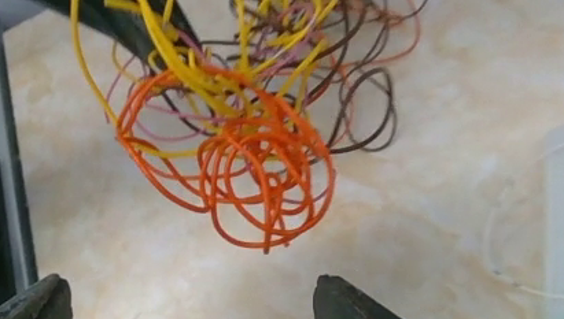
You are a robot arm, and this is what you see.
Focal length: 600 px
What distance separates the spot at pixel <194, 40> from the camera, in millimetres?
around 202 mm
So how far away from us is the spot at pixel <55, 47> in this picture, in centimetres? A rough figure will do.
around 56 cm
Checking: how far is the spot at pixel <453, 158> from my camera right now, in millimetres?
around 397 mm
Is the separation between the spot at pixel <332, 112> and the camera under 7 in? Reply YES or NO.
NO
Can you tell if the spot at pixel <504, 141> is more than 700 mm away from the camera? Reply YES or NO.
NO
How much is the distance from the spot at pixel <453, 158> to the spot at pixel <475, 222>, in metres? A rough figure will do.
around 0.05 m
